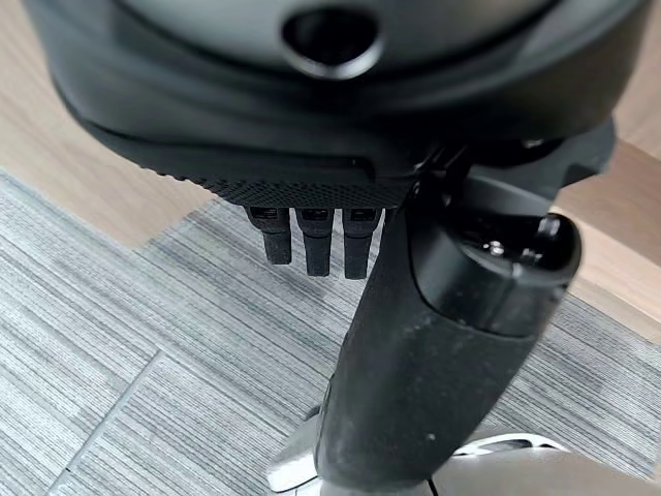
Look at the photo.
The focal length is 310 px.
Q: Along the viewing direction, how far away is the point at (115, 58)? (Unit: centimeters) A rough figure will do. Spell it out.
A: four centimetres
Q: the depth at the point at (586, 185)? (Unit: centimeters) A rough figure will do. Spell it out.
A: sixty centimetres
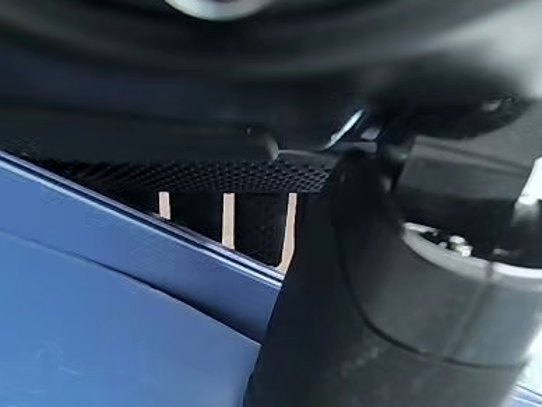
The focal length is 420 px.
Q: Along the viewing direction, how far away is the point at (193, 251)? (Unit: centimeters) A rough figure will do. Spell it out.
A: nine centimetres
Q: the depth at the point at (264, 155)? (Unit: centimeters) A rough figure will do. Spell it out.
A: seven centimetres
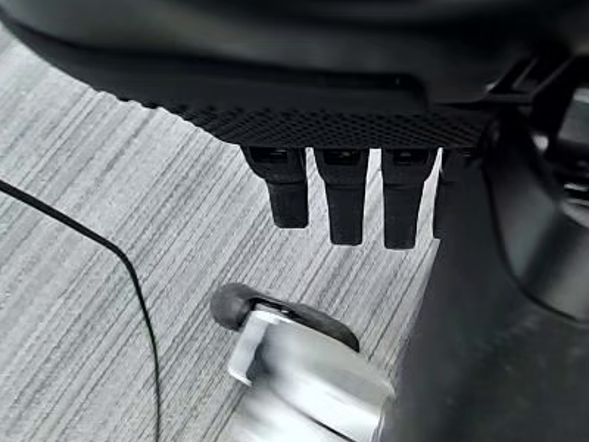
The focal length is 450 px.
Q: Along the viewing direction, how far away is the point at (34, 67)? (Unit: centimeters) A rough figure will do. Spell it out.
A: seventy-three centimetres
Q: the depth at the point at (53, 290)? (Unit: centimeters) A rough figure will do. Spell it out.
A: sixty-four centimetres
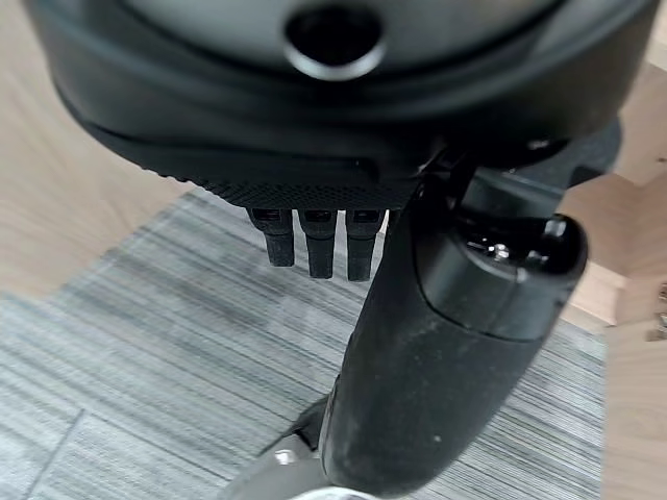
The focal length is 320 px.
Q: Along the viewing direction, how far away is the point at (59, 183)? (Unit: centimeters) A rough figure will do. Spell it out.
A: thirty-nine centimetres
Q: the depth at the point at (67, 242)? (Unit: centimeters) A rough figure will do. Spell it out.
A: forty-six centimetres
